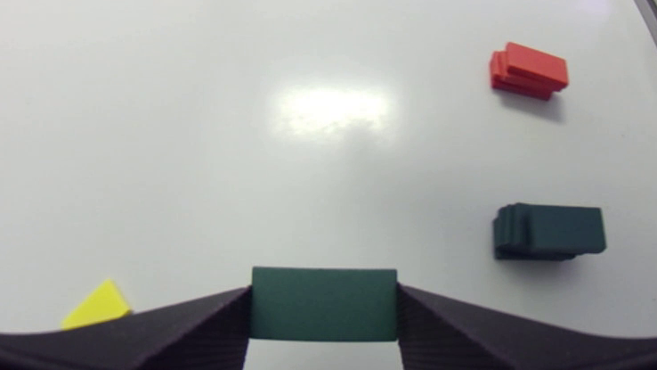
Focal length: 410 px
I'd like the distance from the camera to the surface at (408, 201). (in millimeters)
206 mm

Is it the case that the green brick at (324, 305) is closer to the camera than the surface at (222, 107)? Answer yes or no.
yes

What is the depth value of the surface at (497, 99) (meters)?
0.231 m

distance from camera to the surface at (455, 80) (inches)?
9.3 in

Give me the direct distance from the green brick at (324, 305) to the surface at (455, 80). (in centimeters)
16.4 cm

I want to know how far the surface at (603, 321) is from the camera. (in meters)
0.177 m

